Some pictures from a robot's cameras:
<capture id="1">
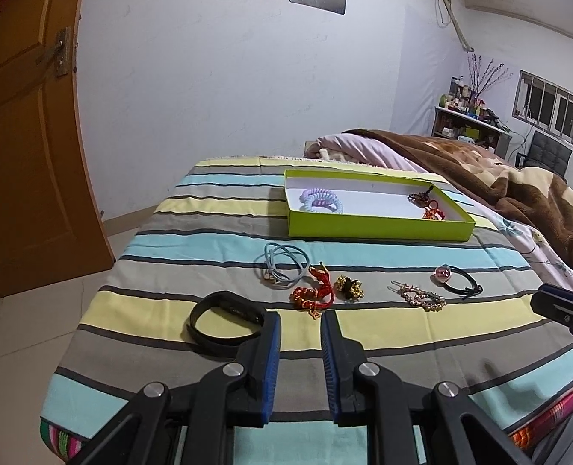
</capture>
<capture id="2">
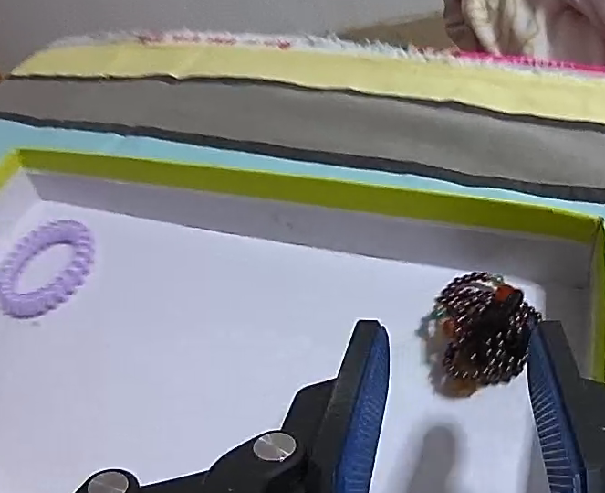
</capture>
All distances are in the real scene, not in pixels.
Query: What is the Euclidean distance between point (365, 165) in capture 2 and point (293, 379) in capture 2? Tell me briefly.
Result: Estimated: 0.105 meters.
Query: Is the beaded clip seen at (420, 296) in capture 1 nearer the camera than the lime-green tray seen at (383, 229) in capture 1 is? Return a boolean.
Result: true
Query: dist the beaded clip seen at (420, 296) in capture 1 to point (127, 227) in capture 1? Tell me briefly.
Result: roughly 1.364 meters
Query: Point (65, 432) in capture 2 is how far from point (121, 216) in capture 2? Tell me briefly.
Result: Estimated: 0.106 meters.
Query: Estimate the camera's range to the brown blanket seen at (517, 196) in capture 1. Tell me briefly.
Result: 0.584 meters from the camera.
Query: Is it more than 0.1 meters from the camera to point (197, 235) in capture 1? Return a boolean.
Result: true
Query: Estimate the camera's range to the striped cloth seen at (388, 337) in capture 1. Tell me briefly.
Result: 0.195 meters or so.
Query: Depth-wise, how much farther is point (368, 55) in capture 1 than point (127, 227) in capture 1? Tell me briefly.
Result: The gap is 0.219 meters.
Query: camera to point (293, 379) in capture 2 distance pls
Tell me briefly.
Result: Around 0.180 meters.
